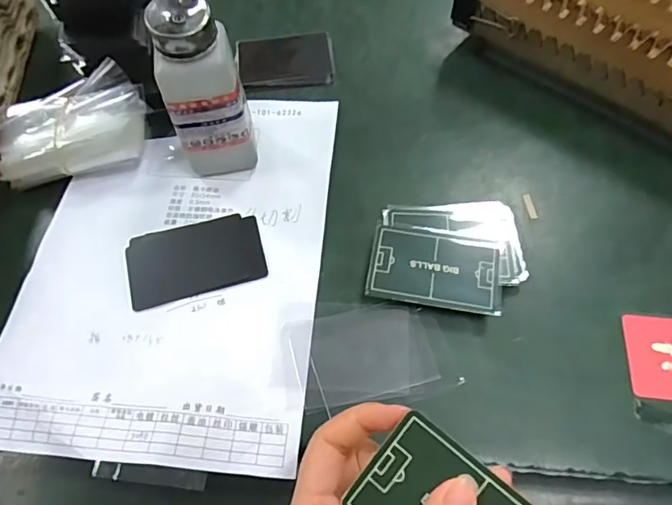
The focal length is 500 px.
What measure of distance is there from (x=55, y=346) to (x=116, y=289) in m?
0.05

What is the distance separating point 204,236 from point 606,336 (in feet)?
0.94

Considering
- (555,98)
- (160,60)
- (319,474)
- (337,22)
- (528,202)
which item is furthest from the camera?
(337,22)

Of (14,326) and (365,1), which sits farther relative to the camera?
(365,1)

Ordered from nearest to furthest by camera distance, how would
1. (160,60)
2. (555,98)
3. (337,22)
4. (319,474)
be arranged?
(319,474), (160,60), (555,98), (337,22)

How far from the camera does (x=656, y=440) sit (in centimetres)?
29.7

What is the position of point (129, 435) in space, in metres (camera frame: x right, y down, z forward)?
(-0.125, 0.111, 0.302)

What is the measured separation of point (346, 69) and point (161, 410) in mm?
321

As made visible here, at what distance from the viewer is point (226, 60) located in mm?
325

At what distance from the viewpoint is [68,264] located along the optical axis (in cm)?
36.3

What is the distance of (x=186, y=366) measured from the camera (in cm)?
32.5

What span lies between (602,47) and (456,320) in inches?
9.15

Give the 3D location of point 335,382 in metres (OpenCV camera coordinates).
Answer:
(0.000, 0.083, 0.319)

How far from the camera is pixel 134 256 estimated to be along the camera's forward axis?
36.7cm

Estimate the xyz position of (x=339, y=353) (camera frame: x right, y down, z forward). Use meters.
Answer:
(0.002, 0.066, 0.328)

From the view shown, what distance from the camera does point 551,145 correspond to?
39.9cm

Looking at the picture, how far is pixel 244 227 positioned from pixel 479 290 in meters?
0.18

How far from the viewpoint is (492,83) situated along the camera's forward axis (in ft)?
1.42

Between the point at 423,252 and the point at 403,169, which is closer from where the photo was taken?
the point at 423,252

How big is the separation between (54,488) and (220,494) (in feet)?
0.33

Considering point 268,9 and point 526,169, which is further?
point 268,9

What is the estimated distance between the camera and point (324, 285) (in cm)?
34.8

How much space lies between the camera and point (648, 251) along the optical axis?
0.35 m
